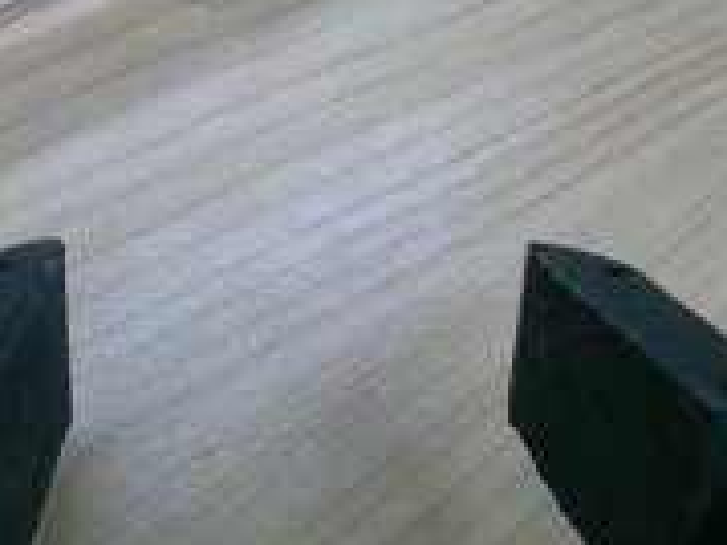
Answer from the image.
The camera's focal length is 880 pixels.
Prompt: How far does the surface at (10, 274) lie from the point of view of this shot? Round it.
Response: 3 in

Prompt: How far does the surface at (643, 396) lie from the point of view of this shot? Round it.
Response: 3 in

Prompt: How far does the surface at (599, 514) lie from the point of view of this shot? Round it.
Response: 3 in

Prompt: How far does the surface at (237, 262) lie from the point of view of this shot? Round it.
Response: 5 in

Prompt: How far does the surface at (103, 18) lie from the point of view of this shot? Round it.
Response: 6 in

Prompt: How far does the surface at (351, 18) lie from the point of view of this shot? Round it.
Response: 6 in

